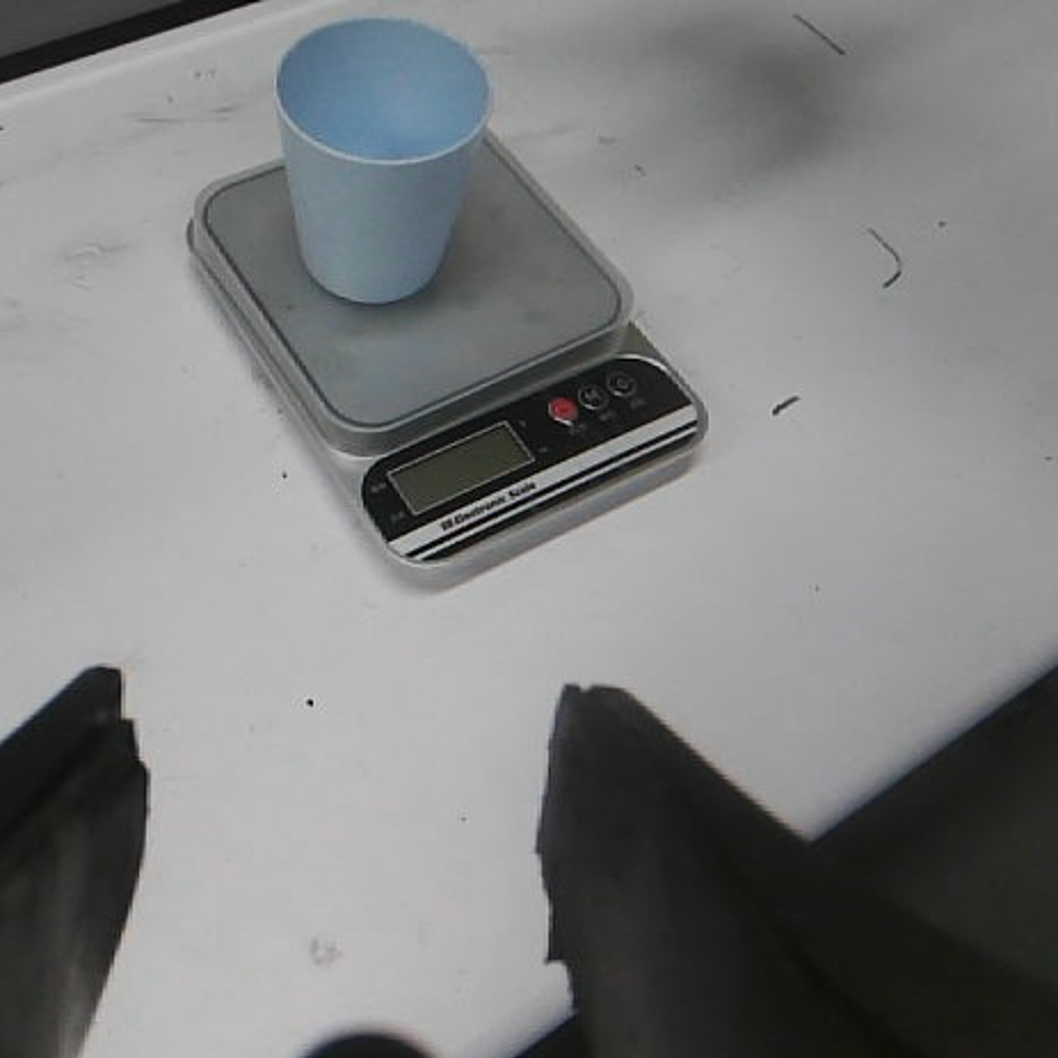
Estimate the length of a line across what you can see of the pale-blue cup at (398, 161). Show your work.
True span: about 6.3 cm
Edges: (286, 161), (469, 161)
Span in pixels = 469 - 286 = 183 px
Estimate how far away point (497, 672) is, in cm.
40.3
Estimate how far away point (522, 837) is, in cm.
37.0
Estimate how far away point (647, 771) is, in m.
0.098
